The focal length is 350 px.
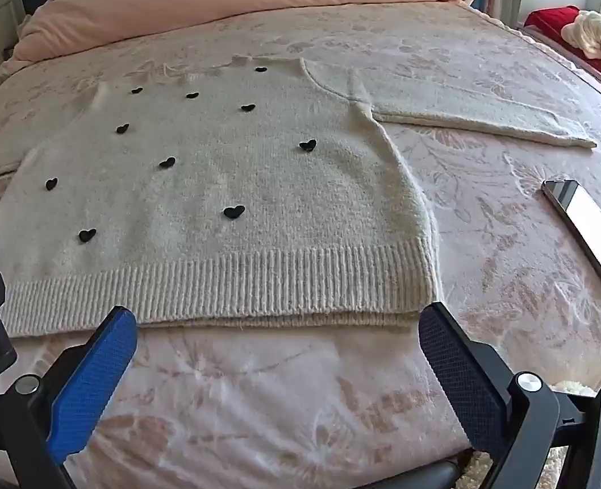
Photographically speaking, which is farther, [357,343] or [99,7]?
[99,7]

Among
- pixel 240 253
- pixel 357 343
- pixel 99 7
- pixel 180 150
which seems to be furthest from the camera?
pixel 99 7

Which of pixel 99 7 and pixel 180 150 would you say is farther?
pixel 99 7

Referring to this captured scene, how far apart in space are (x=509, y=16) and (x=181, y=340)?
221.7 cm

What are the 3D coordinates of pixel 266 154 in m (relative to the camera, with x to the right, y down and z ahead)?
(-0.038, -0.100, 0.386)

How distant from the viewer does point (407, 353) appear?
24.3cm

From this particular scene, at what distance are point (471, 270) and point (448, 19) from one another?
1039 mm

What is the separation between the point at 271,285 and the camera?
10.63 inches

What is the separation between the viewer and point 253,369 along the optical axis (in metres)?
0.236

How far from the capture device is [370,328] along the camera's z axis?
256mm

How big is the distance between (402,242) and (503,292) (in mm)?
103

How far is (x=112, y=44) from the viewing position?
2.559 ft

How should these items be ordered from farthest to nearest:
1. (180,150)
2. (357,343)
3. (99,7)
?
(99,7)
(180,150)
(357,343)

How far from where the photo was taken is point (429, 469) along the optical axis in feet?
0.681

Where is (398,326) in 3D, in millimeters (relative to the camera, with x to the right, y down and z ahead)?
(74, 63, 256)

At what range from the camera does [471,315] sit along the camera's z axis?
0.259 metres

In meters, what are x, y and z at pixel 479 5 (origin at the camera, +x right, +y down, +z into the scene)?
(1.049, -1.309, 1.463)

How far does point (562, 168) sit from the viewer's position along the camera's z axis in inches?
15.53

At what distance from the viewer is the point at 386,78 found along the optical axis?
0.534 metres

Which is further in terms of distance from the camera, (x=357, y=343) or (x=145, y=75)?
(x=145, y=75)

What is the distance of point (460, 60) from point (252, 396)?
0.768 metres

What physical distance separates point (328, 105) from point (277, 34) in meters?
0.407

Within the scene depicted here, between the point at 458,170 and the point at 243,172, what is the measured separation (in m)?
0.249
